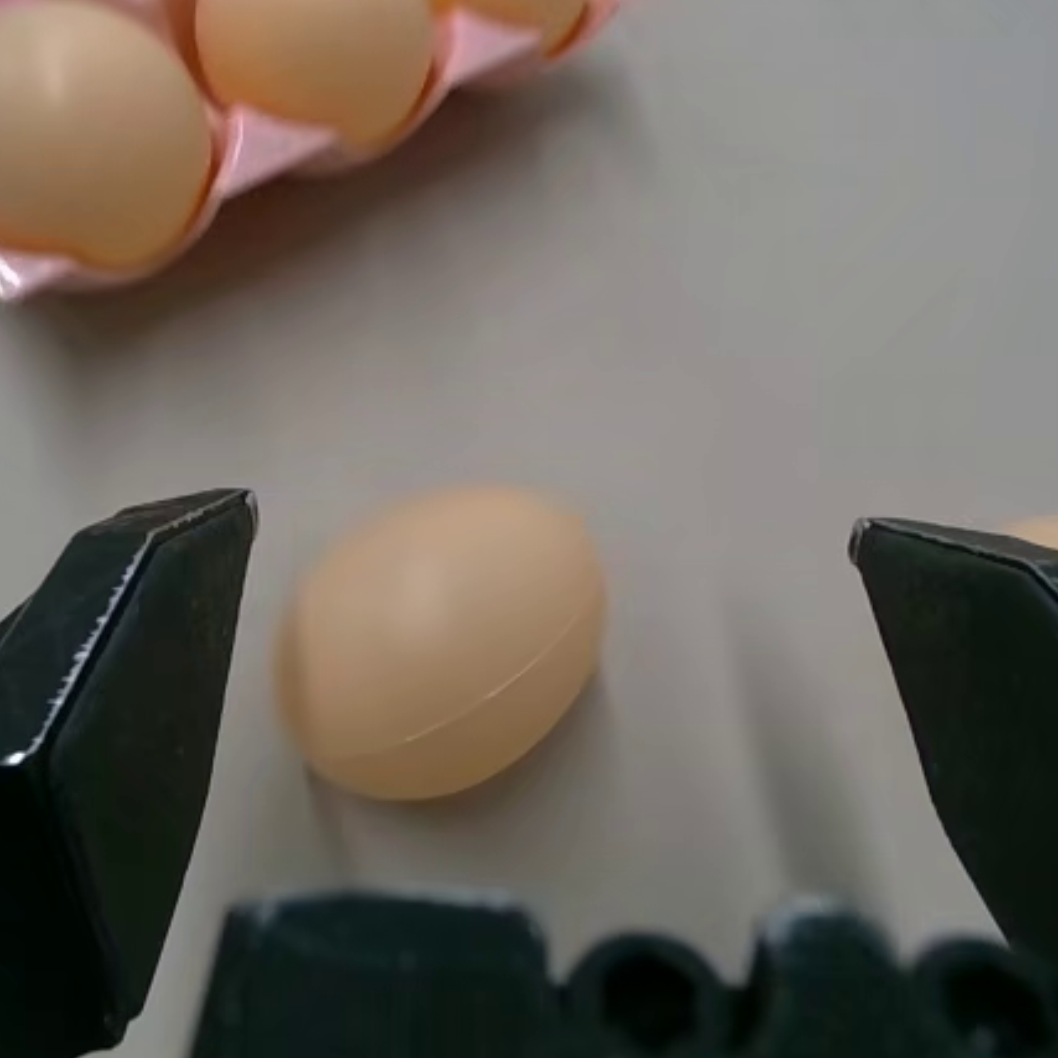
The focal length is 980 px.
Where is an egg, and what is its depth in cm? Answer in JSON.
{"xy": [437, 647], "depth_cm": 11.4}
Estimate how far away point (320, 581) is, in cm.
12.4
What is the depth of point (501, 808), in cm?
12.9
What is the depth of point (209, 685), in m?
0.086
